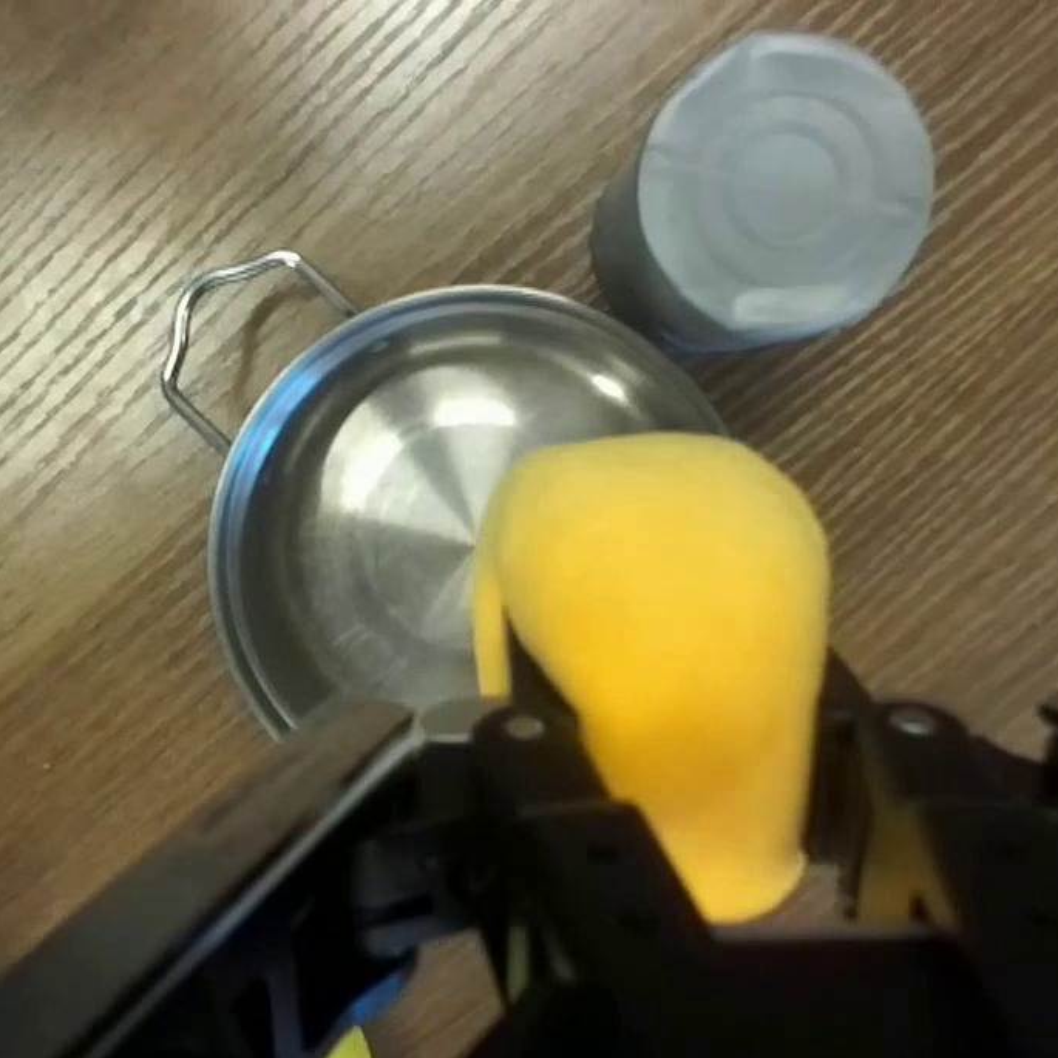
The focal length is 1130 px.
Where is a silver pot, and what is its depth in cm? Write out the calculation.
Location: (467, 376)
Endpoints: (211, 511), (705, 398)
Apparent size = sqrt((705 - 211)^2 + (511 - 398)^2) = 507 px
Physical size ≈ 10.1 cm
Depth = focal length * physical size / apparent size = 1130 * 10.1 / 507 = 22.5 cm
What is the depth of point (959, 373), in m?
0.23
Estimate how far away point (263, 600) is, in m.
0.23
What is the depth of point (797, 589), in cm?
15.1
